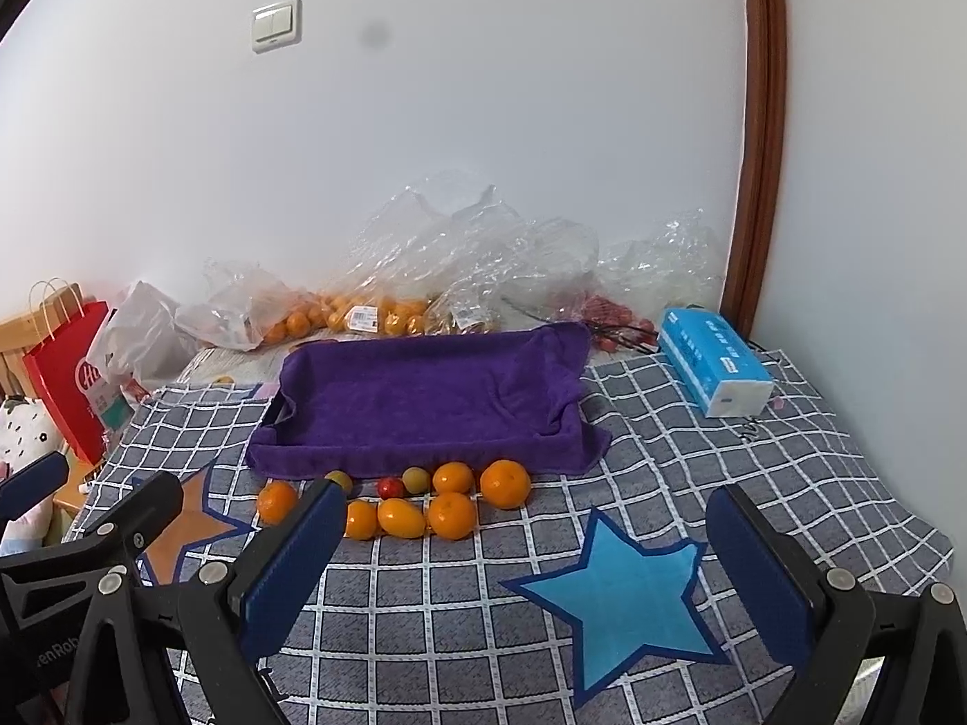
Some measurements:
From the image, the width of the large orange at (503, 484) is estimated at 1.7 in.
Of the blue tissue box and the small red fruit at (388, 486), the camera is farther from the blue tissue box.
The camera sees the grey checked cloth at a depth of 8.9 in.
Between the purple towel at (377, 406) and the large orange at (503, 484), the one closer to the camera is the large orange.
